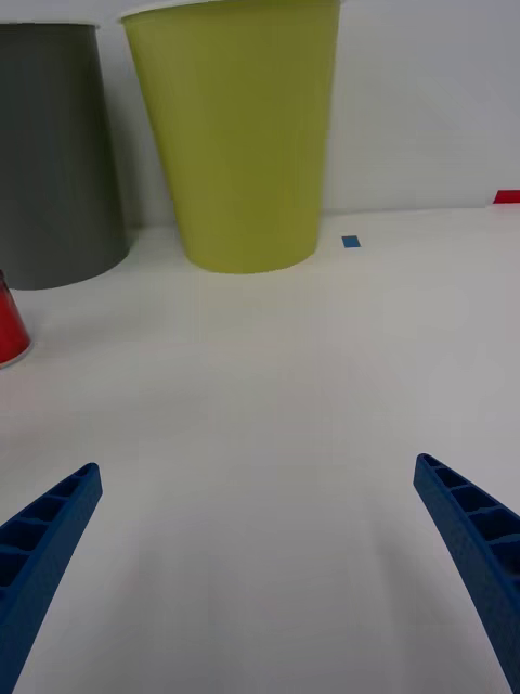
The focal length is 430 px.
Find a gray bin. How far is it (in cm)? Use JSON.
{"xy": [53, 152], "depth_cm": 39.6}
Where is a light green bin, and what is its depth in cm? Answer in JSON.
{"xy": [241, 131], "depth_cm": 36.8}
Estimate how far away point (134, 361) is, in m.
0.337
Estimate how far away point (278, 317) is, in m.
0.378
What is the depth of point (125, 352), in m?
0.346
